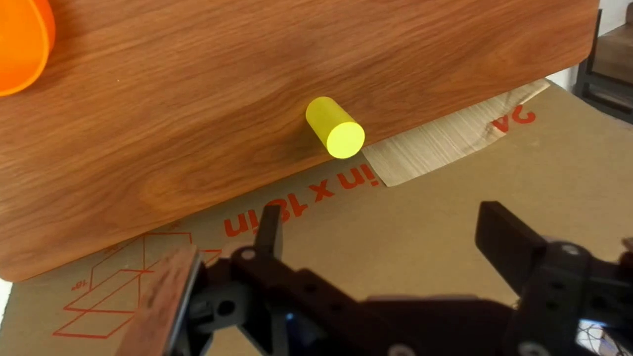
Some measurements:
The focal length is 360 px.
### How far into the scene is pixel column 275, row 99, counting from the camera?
~294 mm

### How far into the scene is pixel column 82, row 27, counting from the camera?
~237 mm

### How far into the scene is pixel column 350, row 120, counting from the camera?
~263 mm

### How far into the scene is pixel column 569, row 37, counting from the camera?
~340 mm

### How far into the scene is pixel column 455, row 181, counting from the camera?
~334 mm

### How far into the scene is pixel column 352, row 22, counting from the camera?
~280 mm

